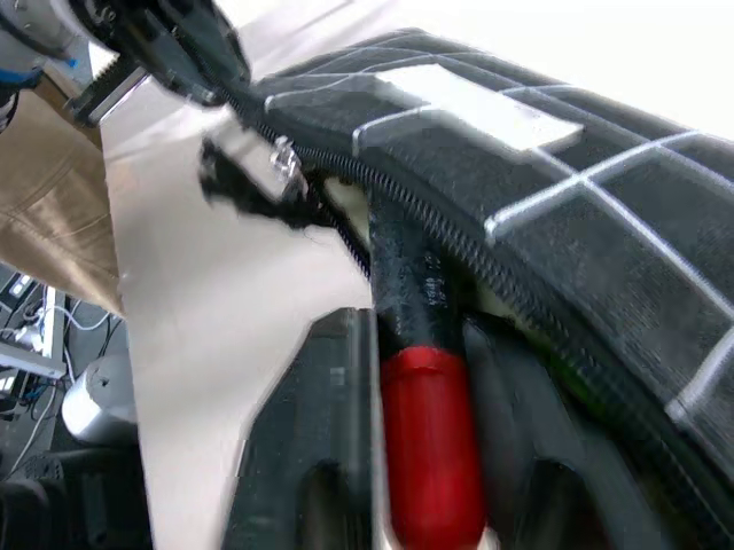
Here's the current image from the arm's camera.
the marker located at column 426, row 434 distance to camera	3 in
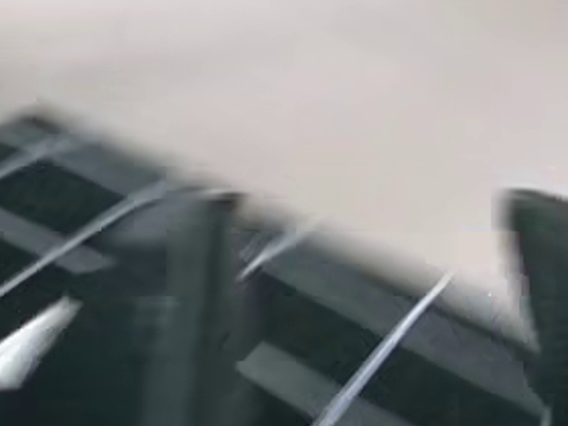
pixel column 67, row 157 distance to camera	10 in
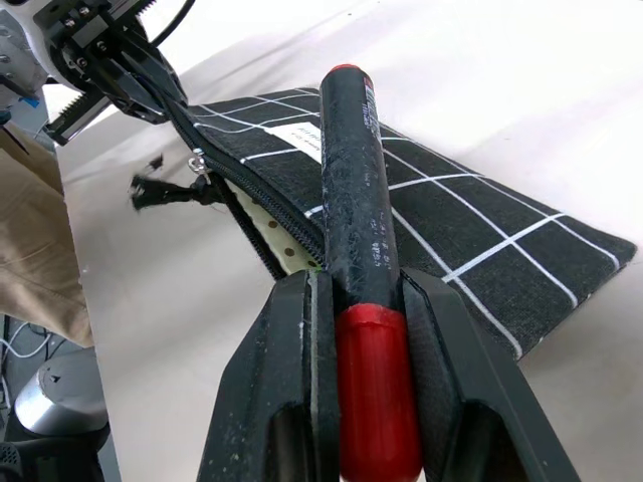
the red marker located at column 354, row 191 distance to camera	4 in
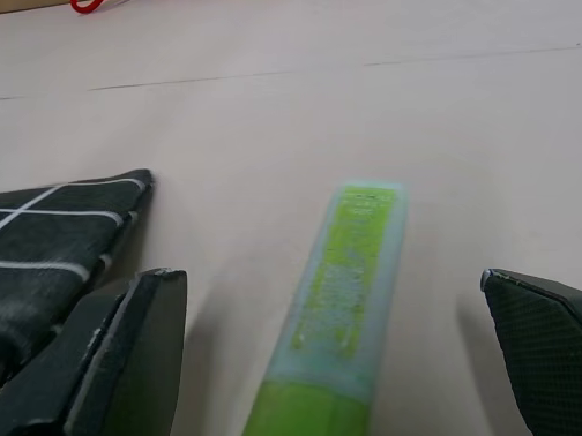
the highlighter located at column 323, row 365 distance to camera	4 in
